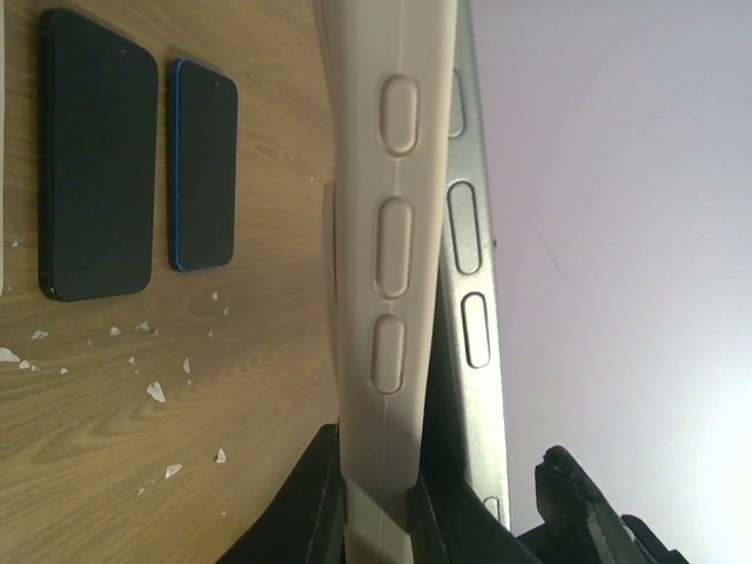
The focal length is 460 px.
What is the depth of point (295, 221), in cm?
51.9
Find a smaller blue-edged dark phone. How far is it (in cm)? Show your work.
Location: (202, 112)
Edge pixels: (203, 66), (203, 268)
Apparent size = 268 - 66 = 202 px
Actual size ≈ 14.5 cm
Distance = focal length · actual size / apparent size = 460 · 14.5 / 202 = 33.0 cm
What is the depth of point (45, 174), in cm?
22.5
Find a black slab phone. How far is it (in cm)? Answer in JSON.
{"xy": [98, 79], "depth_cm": 24.3}
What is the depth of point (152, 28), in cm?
28.8
